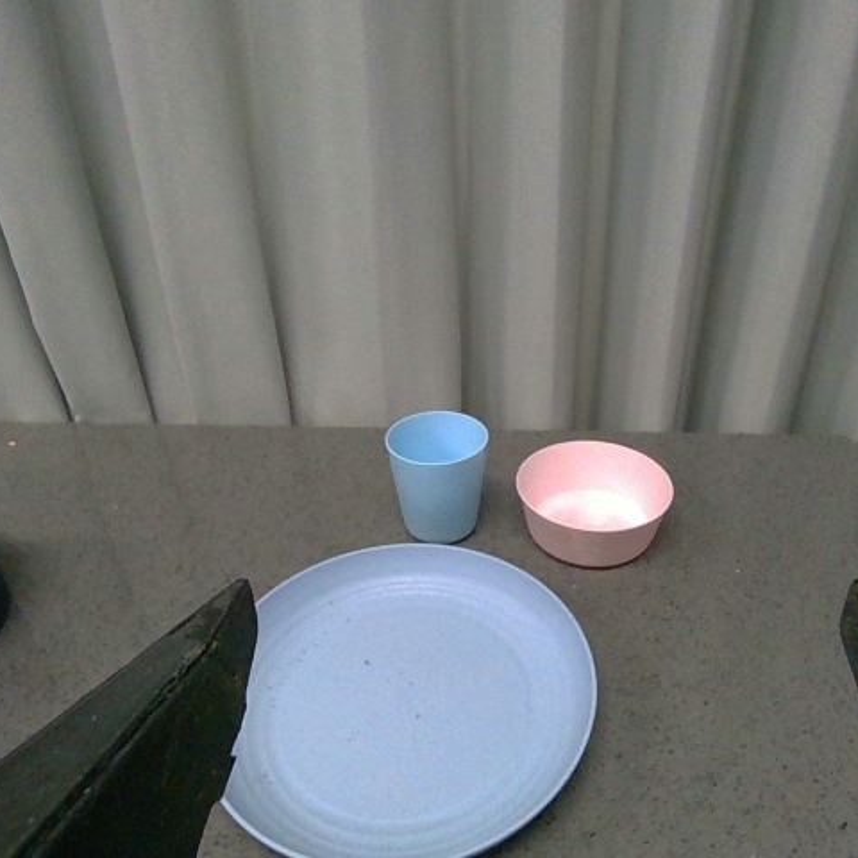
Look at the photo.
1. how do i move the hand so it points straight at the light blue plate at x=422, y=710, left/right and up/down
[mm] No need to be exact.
40 millimeters to the left, 273 millimeters down
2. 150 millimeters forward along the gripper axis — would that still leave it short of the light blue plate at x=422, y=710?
Yes
